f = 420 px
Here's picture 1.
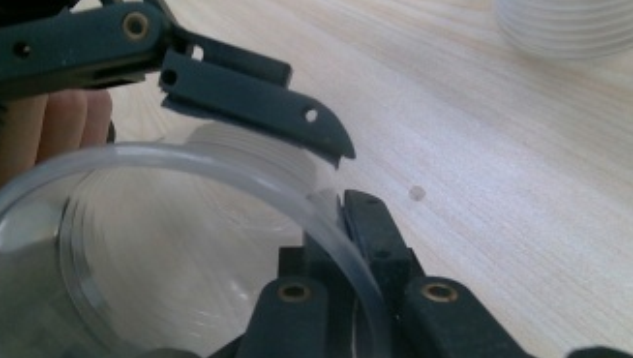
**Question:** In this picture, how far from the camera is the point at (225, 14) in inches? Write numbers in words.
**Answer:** Eleven inches.

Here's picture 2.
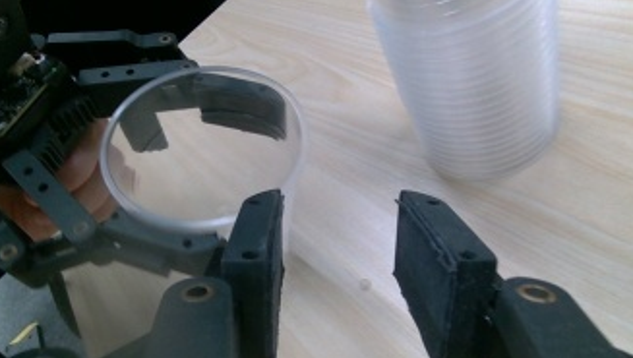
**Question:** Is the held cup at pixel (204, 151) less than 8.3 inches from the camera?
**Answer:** No.

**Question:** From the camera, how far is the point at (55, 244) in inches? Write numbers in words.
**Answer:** Five inches.

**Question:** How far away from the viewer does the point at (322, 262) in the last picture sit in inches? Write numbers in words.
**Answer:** Nine inches.

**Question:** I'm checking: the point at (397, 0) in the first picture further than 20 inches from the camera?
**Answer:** No.

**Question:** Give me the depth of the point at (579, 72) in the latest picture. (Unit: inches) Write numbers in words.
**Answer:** Nine inches.

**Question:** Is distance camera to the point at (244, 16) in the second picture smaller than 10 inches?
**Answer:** No.

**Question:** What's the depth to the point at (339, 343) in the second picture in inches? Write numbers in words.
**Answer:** Eight inches.

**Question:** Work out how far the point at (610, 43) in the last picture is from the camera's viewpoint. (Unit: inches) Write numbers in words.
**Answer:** Nine inches.

